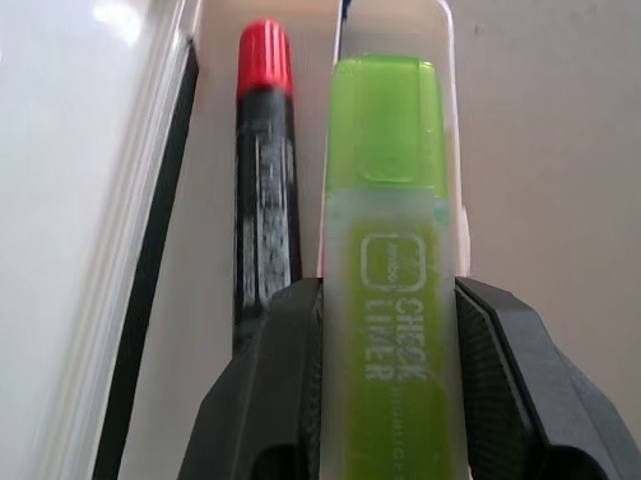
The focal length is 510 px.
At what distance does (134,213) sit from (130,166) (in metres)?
0.01

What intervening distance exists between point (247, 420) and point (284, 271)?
0.231ft

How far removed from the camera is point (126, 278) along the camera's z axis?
13.0cm

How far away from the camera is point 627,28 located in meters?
0.18

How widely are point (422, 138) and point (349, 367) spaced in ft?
0.15

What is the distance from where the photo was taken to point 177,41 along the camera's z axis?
0.522 feet

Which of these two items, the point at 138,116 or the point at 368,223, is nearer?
the point at 368,223

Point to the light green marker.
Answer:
(393,308)

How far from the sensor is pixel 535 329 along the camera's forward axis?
0.233 ft

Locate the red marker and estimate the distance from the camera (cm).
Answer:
(263,182), 13.7 cm

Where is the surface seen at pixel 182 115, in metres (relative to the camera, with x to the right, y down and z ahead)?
(-0.042, -0.038, 0.159)

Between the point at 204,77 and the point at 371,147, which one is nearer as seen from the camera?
the point at 371,147

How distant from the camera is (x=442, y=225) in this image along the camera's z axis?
0.294 feet

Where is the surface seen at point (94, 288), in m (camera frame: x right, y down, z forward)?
(-0.054, 0.012, 0.123)

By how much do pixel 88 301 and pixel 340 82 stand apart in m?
0.08

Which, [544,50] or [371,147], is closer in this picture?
[371,147]

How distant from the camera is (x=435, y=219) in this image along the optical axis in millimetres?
89

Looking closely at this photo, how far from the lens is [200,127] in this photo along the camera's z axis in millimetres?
159

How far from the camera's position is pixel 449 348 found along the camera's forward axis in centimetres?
8.2
